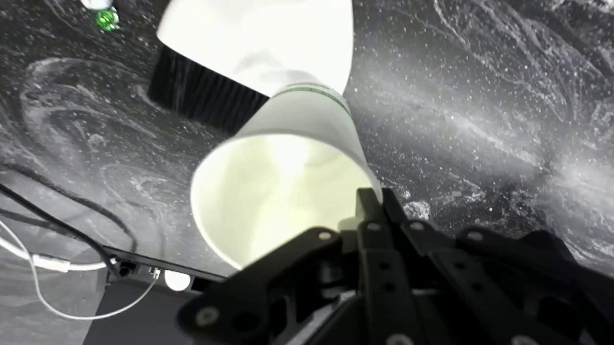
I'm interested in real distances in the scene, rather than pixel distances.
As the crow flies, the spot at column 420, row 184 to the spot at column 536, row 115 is thirteen centimetres.
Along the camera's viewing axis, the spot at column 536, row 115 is thirty-three centimetres out.
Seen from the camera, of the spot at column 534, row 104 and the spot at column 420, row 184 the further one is the spot at column 420, row 184.
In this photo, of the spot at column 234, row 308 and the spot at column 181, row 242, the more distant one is the spot at column 181, row 242.
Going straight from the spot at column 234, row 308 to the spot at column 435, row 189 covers thirty-five centimetres.
